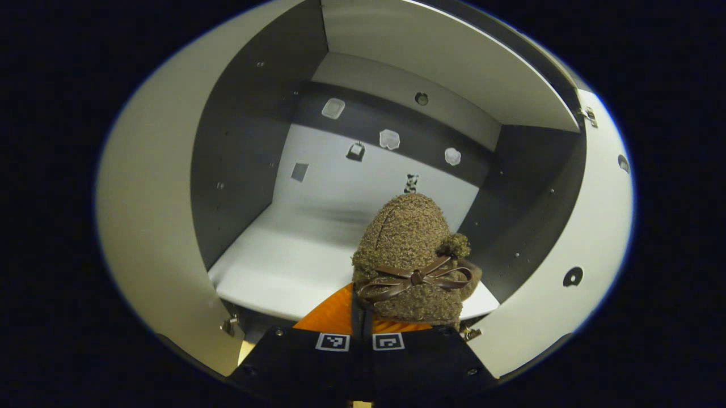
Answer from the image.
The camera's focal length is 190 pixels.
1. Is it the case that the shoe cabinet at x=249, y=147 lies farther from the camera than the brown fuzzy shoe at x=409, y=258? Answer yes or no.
yes
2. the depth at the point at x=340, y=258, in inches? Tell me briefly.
The depth of the point at x=340, y=258 is 12.0 in.
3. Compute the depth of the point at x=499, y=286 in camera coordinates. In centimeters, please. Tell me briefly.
The point at x=499, y=286 is at a depth of 28.3 cm.
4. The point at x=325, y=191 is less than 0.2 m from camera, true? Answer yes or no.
no
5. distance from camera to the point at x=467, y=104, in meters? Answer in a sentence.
The range from the camera to the point at x=467, y=104 is 0.319 m.
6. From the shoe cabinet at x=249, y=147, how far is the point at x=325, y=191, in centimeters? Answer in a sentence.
The segment joining the shoe cabinet at x=249, y=147 and the point at x=325, y=191 has a length of 21.1 cm.
